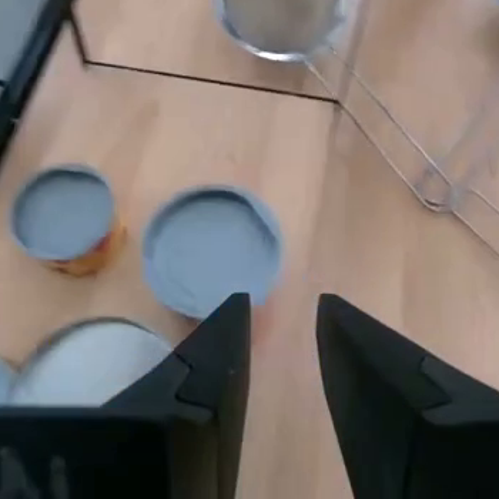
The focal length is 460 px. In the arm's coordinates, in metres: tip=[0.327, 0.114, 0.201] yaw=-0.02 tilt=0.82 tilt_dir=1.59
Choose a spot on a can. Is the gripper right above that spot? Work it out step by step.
Can: at (66, 223)
Spot straight below the gripper: (273, 406)
Error right in the image ~ -0.122 m
Error up in the image ~ 0.101 m
Image right, in the arm's axes = (cos(yaw), sin(yaw)) = (cos(-0.02), sin(-0.02)) = (1.000, -0.020)
Image up, in the arm's axes = (-sin(yaw), cos(yaw)) = (0.020, 1.000)
Move = error right * image right + error up * image up = -0.122 * (1.000, -0.020) + 0.101 * (0.020, 1.000) = (-0.120, 0.103) m
New position = tip + move = (0.327, 0.114) + (-0.120, 0.103) = (0.207, 0.217) m
Length of the move = sqrt((-0.120)**2 + 0.103**2) = 0.158 m
Lined up (within 0.02 m)? 0.158 >= 0.02, so no
